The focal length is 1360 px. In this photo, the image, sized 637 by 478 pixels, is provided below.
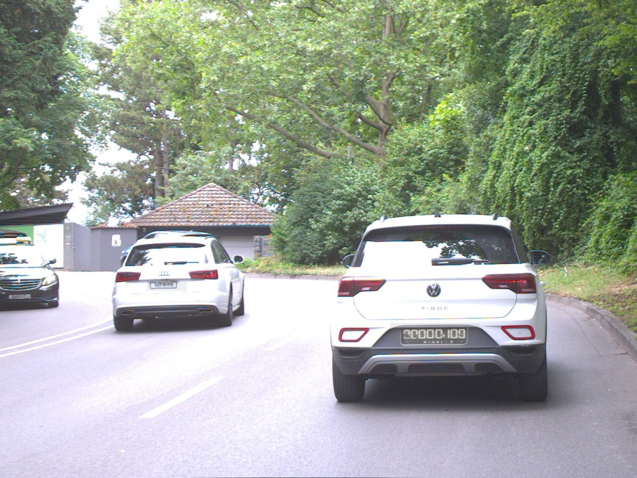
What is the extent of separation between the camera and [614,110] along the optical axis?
29500mm

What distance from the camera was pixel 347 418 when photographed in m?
10.6

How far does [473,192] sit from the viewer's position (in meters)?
34.9

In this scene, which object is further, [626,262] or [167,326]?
[626,262]

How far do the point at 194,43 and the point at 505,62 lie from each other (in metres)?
15.5

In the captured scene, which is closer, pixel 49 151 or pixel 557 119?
pixel 557 119

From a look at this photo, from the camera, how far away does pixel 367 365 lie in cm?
1027

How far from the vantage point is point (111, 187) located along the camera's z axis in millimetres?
72992

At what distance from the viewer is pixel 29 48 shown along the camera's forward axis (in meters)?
27.5

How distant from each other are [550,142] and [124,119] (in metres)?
46.1

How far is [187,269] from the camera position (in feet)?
66.5

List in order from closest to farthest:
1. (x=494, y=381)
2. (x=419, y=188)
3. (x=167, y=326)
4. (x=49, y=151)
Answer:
1. (x=494, y=381)
2. (x=167, y=326)
3. (x=419, y=188)
4. (x=49, y=151)

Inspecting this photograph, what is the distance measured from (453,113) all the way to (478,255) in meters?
27.6

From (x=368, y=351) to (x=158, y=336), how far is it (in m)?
10.0

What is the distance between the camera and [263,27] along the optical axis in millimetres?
43664

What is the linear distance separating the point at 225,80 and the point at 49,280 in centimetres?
1335

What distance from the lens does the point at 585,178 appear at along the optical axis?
96.5 ft

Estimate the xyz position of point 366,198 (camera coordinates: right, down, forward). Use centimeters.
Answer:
(144, -122, 4121)

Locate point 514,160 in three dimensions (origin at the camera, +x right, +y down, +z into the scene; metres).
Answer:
(4.48, -1.78, 31.23)

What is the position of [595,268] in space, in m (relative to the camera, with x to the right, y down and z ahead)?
(5.64, 0.59, 27.88)

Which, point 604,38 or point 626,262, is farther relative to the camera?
point 604,38

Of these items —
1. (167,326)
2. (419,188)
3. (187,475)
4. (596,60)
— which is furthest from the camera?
(419,188)

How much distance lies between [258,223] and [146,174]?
545 inches
